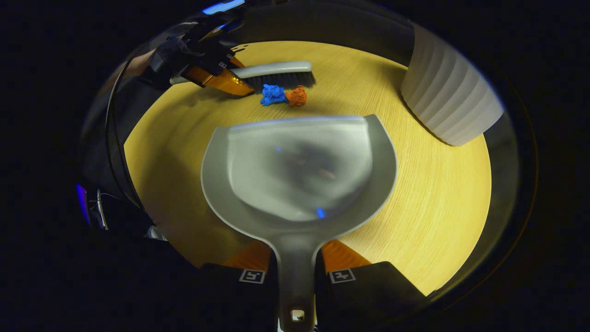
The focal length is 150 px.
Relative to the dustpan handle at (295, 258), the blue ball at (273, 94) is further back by 10.2 cm.
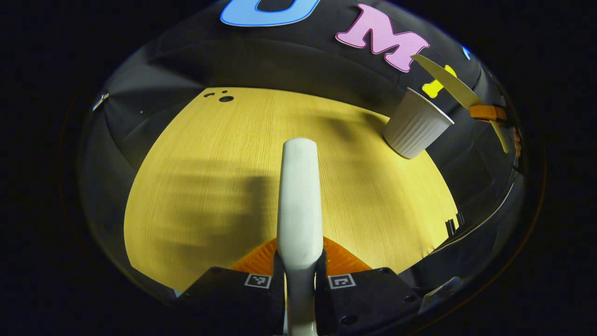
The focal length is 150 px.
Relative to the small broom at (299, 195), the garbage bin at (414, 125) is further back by 23.7 cm.
